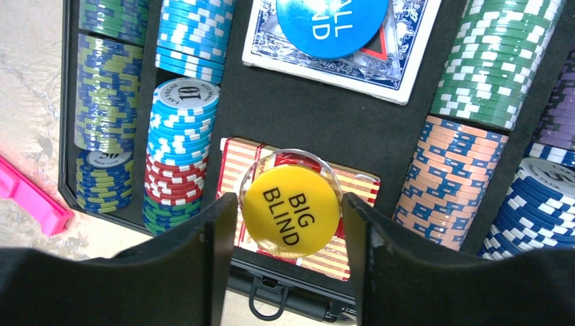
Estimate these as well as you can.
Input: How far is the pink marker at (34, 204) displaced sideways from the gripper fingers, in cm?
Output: 24.0 cm left
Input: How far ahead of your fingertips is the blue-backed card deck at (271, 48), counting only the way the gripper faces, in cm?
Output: 6.2 cm
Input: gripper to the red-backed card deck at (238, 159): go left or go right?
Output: left
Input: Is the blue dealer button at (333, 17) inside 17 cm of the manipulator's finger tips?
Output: yes
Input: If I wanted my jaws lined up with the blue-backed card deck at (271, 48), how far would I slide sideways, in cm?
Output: 0.9 cm left
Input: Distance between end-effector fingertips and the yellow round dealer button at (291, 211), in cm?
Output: 0.8 cm
